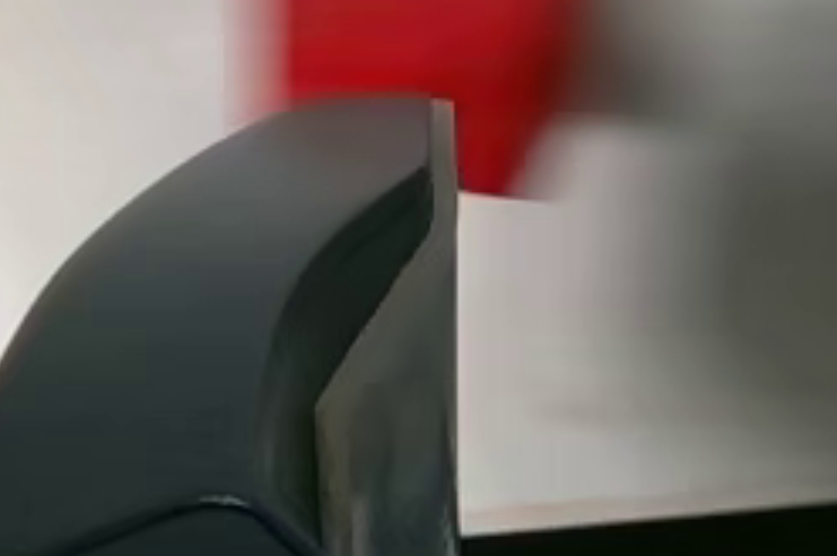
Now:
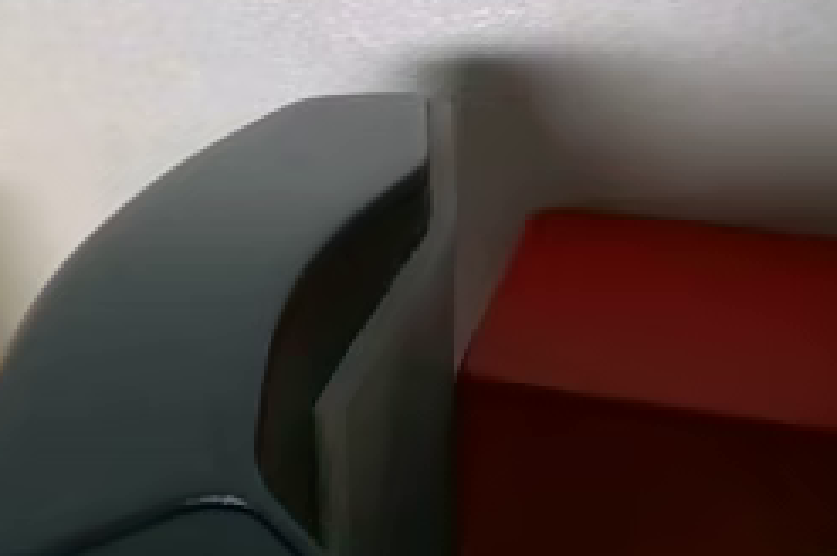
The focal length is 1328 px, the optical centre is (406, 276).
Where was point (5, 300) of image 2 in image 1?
out of view
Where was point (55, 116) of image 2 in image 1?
out of view
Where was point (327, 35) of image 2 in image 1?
out of view
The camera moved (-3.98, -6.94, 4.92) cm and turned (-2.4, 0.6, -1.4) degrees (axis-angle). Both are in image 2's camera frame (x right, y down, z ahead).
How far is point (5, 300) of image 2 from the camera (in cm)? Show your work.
Match in image 1: out of view, so can't triangulate
Estimated depth ≈ 18.2 cm
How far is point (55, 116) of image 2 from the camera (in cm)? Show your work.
Match in image 1: out of view, so can't triangulate
Estimated depth ≈ 16.6 cm
